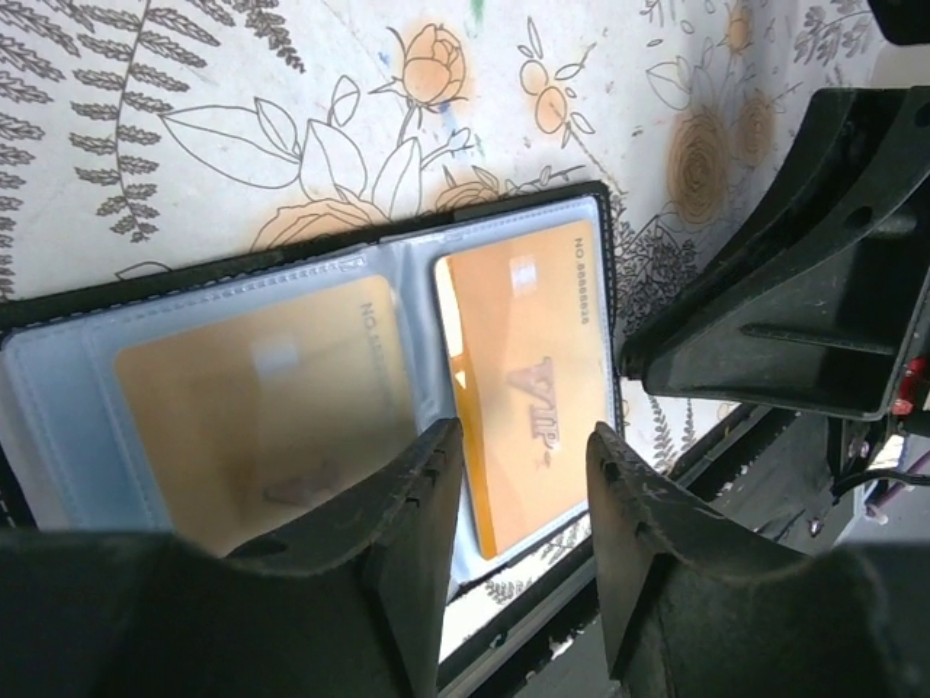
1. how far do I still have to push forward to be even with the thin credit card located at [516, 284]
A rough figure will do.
0.04 m
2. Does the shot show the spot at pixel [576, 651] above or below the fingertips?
below
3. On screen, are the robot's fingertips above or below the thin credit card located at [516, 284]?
below
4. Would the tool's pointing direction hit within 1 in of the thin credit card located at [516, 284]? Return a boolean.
true
